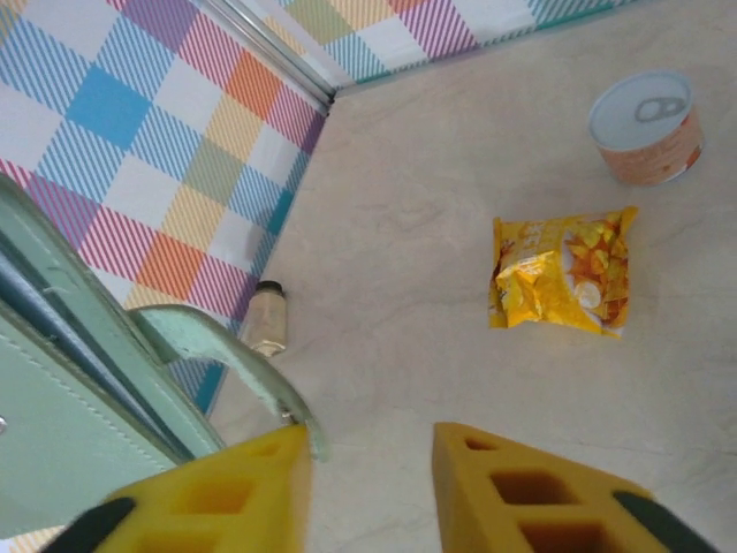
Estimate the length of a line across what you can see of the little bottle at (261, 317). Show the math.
Actual span ≈ 6.4 cm
Endpoints: (244, 317), (286, 319)
Apparent span = √((286 - 244)² + (319 - 317)²) = 42 px
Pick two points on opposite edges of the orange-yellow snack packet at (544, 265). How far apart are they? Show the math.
Actual span ≈ 10.8 cm
Endpoints: (493, 262), (627, 272)
Apparent span = √((627 - 493)² + (272 - 262)²) = 134 px
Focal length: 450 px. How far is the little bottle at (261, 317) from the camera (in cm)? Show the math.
Distance = focal length × actual span / apparent span = 450 × 6.4 / 42 = 68.6 cm
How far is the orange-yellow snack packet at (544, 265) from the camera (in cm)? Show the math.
Distance = focal length × actual span / apparent span = 450 × 10.8 / 134 = 36.3 cm
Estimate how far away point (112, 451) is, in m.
0.115
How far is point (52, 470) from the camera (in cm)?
11.8
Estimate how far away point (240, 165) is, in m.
0.802
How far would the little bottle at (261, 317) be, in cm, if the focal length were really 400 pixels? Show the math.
Distance = focal length × actual span / apparent span = 400 × 6.4 / 42 = 61.0 cm
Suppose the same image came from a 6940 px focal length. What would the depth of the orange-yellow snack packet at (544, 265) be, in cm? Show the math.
Distance = focal length × actual span / apparent span = 6940 × 10.8 / 134 = 559.3 cm
